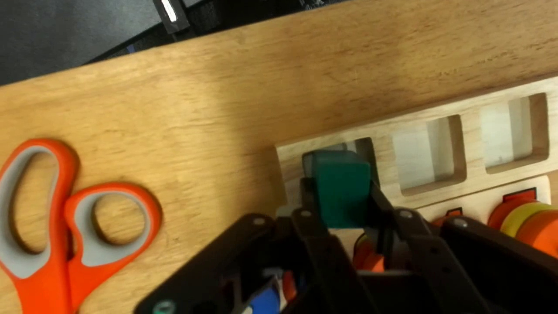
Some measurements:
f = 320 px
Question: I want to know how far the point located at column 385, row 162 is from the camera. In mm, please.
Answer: 172mm

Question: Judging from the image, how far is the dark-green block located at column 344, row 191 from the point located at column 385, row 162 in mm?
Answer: 40mm

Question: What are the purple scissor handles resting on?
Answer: The handles are orange and grey, not purple; they rest on a wooden surface.

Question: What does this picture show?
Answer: A black robotic gripper holds a green block over a wooden tray with square recesses, with a pair of scissors lying nearby on a wooden surface.

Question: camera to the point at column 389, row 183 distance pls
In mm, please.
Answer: 175mm

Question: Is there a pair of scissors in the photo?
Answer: Yes, a pair of scissors is on the left.

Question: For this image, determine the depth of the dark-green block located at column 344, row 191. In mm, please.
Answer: 146mm

